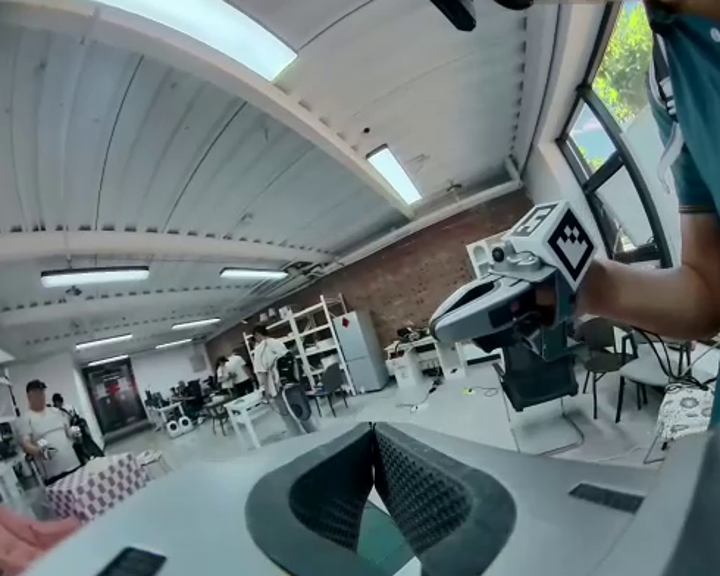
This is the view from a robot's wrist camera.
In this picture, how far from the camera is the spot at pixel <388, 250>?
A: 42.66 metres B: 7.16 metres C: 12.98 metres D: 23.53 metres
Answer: B
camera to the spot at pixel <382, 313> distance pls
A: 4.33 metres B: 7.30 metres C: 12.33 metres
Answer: B
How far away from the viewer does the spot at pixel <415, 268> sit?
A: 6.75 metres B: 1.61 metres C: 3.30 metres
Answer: A
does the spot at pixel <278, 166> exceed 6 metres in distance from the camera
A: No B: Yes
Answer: A
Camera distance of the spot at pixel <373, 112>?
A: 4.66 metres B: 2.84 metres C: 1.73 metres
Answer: B
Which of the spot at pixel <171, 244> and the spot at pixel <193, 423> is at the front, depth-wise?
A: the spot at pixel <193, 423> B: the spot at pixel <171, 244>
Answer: B
